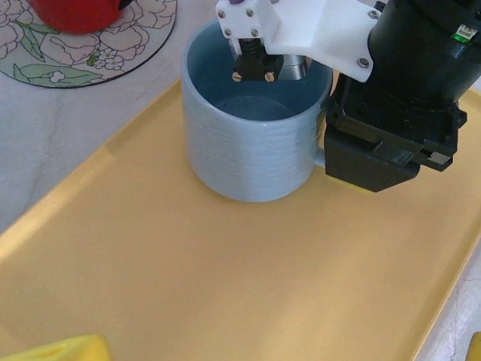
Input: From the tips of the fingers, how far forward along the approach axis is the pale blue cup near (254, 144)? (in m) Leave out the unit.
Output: 0.131
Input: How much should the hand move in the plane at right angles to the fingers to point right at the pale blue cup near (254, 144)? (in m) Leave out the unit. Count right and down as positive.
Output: [-0.018, -0.021]
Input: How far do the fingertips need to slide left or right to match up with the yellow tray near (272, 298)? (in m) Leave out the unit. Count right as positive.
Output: -0.009
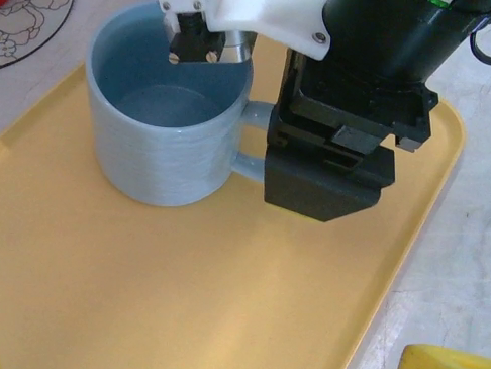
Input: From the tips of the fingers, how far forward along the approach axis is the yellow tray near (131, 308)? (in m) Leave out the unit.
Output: 0.129
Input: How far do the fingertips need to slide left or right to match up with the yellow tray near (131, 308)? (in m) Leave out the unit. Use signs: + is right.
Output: -0.040
